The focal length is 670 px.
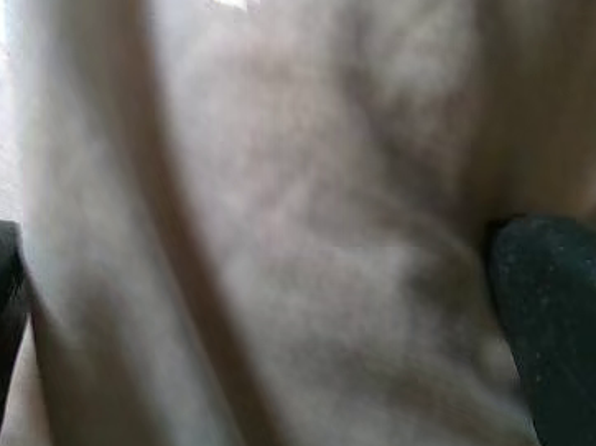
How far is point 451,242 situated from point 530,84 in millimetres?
27

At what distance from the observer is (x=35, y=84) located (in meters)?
0.091

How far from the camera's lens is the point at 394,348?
94 millimetres

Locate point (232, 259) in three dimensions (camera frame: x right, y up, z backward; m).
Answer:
(-0.009, -0.005, -0.093)

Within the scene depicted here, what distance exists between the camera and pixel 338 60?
98 millimetres

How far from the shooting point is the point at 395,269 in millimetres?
94

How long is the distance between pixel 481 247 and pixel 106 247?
0.054 m

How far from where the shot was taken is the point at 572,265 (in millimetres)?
81

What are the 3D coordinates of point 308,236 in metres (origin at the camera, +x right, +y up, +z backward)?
(0.001, -0.002, -0.093)

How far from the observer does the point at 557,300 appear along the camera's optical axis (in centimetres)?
8.3

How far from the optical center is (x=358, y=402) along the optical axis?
0.093 m

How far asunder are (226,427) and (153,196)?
0.109 ft

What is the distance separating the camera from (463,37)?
9.8 centimetres

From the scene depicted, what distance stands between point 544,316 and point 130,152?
60 millimetres

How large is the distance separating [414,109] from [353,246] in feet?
0.070

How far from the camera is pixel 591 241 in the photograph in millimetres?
85

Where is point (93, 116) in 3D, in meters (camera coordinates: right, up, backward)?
(-0.029, 0.015, -0.092)

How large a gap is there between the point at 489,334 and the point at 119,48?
6.9 centimetres
